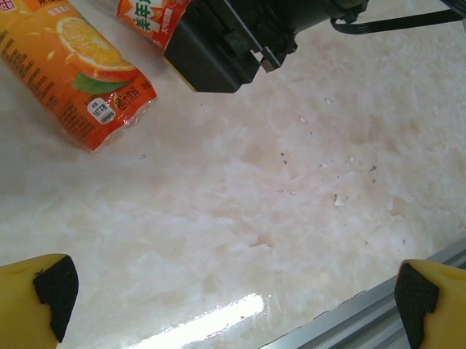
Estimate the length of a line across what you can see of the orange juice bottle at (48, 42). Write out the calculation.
Real span ≈ 5.2 cm
Edge pixels: (15, 74), (79, 14)
Span in pixels = √((79 − 15)² + (74 − 14)²) = 88 px
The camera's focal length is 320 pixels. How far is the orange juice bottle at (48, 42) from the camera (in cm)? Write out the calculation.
Distance = focal length × real span / span in pixels = 320 × 5.2 / 88 = 18.9 cm
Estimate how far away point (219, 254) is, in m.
0.268
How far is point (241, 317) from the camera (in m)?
0.267
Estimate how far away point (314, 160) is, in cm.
34.5
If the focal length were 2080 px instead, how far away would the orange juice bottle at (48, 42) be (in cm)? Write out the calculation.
Distance = focal length × real span / span in pixels = 2080 × 5.2 / 88 = 122.9 cm
